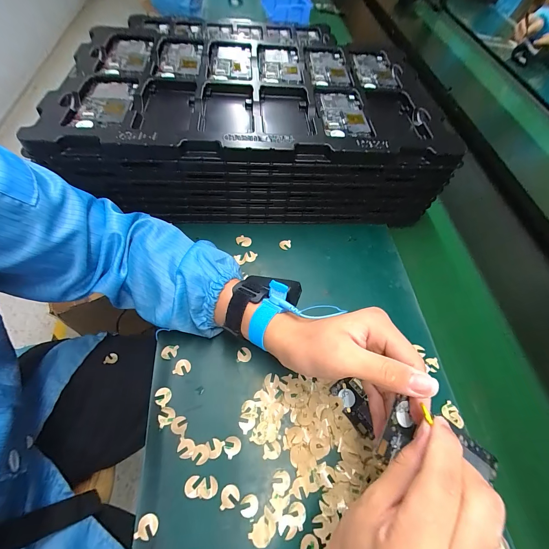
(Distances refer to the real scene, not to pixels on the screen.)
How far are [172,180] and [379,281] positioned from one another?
31.6 centimetres

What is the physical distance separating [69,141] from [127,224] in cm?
10.6

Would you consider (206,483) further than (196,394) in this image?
No

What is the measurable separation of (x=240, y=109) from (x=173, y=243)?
0.21 metres

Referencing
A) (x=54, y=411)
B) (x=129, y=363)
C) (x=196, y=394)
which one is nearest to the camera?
(x=196, y=394)

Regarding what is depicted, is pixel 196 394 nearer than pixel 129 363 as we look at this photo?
Yes

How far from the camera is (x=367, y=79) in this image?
41.9 centimetres

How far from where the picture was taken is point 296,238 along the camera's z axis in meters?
0.43

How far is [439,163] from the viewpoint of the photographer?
351 millimetres

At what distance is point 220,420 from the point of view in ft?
0.97

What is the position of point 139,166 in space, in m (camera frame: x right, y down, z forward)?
(-0.160, -0.128, 0.323)

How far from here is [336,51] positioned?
42.4 centimetres

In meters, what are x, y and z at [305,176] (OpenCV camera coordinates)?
(0.041, -0.130, 0.360)

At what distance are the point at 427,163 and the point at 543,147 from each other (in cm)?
89.8

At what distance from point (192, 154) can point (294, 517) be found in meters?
0.40

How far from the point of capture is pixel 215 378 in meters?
0.32

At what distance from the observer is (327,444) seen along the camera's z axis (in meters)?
0.29

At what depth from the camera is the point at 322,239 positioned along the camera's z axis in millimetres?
431

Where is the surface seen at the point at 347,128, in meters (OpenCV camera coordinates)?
(0.096, -0.193, 0.361)

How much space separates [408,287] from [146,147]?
387 millimetres

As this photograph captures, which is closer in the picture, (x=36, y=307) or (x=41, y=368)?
(x=41, y=368)

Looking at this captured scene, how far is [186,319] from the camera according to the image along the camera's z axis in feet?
0.99

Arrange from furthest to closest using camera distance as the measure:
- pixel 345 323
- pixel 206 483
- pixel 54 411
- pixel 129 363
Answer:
pixel 129 363 > pixel 54 411 > pixel 206 483 > pixel 345 323
